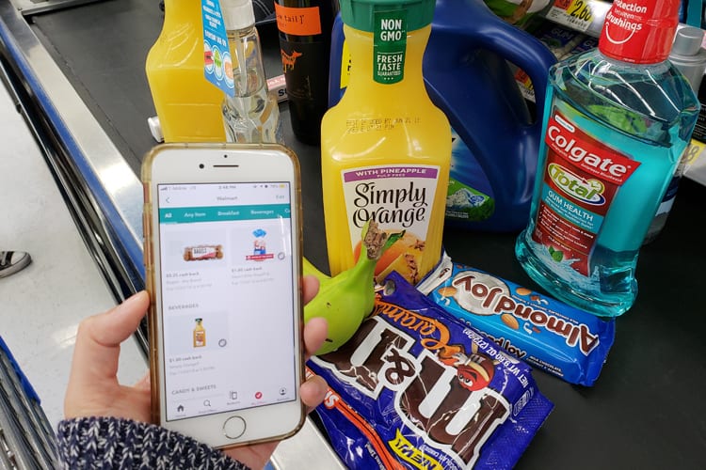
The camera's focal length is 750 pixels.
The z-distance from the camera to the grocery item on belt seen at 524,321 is 51.5 cm.
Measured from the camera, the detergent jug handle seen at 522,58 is 53.4 cm away.
